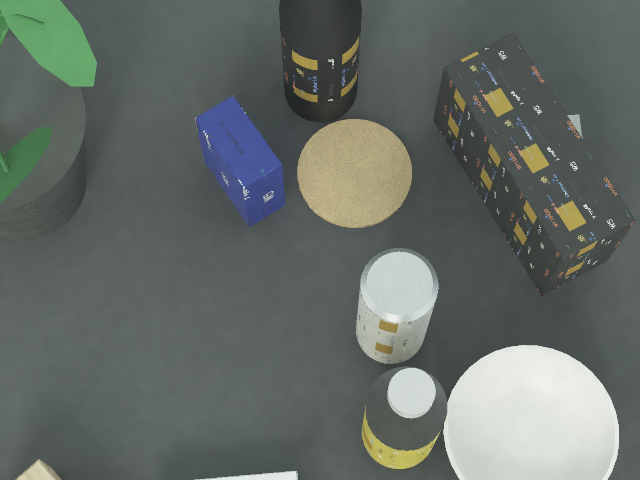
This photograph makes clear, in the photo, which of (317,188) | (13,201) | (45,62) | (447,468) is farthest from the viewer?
(317,188)

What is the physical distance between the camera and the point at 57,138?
932 millimetres

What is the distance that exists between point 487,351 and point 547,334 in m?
0.049

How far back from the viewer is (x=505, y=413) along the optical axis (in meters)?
0.990

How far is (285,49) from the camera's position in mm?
976

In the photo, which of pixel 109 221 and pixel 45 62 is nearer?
pixel 45 62

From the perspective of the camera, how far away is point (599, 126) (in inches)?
42.01

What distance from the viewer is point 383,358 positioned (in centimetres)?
98.7

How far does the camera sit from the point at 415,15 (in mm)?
1099

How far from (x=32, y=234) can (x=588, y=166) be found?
426 millimetres

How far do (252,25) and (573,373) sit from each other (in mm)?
390

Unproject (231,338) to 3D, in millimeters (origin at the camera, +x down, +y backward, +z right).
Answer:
(76, -1013, -68)

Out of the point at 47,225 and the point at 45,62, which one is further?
the point at 47,225

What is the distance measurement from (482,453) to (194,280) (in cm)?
25.9

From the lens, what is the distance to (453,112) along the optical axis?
3.298 feet

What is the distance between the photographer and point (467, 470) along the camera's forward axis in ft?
3.156

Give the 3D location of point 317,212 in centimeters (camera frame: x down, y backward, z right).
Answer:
(-2.2, -104.0, -0.2)
